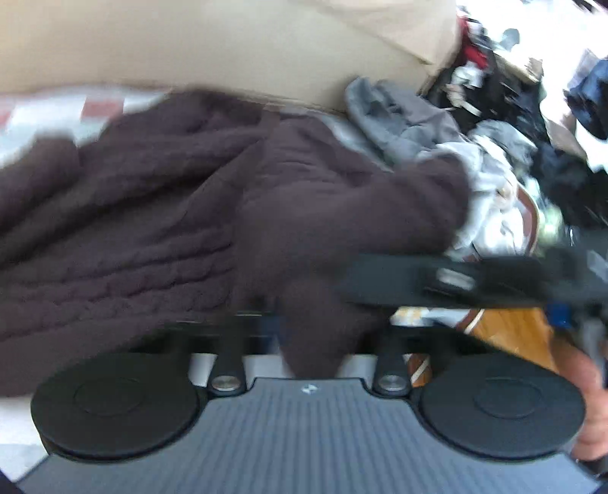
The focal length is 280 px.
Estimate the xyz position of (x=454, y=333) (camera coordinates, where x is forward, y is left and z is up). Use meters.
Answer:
(0.082, -0.049, -0.030)

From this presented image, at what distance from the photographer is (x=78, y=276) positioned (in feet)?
0.553

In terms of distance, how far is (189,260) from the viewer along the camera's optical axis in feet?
0.750

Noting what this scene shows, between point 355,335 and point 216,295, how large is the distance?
0.509 ft

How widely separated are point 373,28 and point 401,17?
0.086 m

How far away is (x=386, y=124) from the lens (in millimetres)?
613

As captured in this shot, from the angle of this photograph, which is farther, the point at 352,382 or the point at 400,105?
the point at 400,105

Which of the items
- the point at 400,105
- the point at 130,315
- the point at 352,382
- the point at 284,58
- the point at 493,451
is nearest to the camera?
the point at 493,451

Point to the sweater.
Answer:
(152,213)

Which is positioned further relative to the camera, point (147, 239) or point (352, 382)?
point (147, 239)

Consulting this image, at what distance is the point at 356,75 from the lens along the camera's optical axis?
1.939 ft

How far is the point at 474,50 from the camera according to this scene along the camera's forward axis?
2.018ft

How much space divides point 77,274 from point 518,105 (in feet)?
3.620

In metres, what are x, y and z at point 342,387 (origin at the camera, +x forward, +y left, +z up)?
(0.061, -0.008, -0.035)

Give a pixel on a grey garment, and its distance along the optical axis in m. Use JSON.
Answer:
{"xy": [395, 118], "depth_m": 0.626}

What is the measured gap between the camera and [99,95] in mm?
330

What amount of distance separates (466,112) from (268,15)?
67.3 cm

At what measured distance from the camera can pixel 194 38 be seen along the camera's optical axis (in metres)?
0.360

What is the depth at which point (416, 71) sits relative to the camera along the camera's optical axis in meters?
0.648
